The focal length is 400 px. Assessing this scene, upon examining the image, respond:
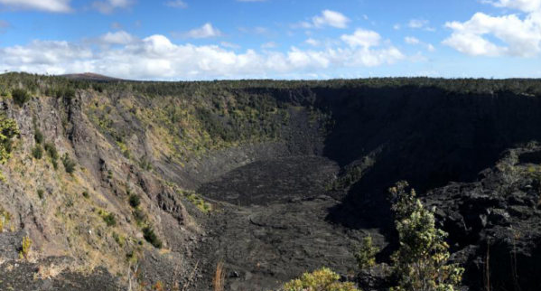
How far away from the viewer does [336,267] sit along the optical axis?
29.9 meters

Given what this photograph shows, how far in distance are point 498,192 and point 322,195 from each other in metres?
26.5

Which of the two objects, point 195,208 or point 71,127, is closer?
point 71,127

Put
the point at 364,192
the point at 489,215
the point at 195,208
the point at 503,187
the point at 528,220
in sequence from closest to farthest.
the point at 528,220 < the point at 489,215 < the point at 503,187 < the point at 195,208 < the point at 364,192

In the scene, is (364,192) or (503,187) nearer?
(503,187)

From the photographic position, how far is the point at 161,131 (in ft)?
208

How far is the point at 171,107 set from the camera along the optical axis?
72.8 metres

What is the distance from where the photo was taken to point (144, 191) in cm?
3360

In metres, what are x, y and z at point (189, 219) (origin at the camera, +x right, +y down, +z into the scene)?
(-7.26, 6.66, 36.99)

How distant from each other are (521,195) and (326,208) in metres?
24.7

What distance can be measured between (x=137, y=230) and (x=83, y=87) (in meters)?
32.5

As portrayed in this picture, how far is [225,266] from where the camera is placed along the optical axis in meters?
30.0

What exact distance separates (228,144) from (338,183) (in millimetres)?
25505

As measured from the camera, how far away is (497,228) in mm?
18593

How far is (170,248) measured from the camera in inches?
1218

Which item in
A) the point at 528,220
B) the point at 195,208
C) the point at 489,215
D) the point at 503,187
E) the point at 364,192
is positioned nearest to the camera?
the point at 528,220

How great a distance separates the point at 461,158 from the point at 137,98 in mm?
50491

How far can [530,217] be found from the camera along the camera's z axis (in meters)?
19.5

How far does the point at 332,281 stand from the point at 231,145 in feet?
208

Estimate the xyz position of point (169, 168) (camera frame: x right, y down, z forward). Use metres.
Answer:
(-13.51, 3.08, 55.15)

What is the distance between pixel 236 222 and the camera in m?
40.7

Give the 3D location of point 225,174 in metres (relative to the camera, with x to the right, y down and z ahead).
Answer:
(-7.03, 4.65, 64.36)
